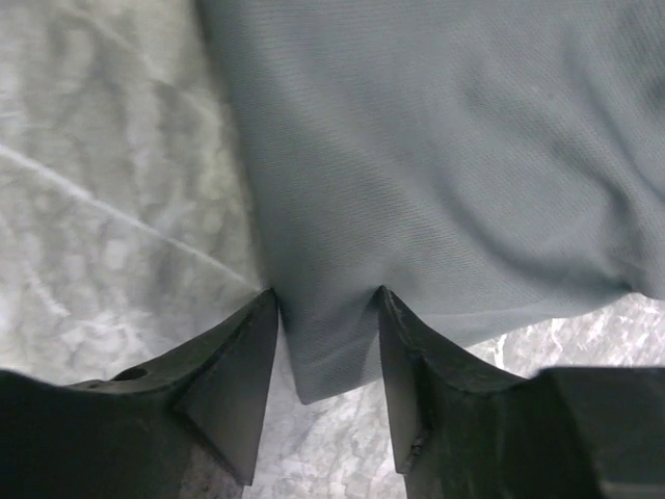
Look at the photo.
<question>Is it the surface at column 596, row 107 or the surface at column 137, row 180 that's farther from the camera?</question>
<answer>the surface at column 596, row 107</answer>
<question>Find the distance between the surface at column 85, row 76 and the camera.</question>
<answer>10.4cm</answer>
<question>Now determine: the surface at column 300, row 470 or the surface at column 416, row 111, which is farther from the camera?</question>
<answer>the surface at column 300, row 470</answer>
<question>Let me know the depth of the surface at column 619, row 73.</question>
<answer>14.0cm</answer>
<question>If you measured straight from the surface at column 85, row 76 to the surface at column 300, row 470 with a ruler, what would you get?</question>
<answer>18.5cm</answer>
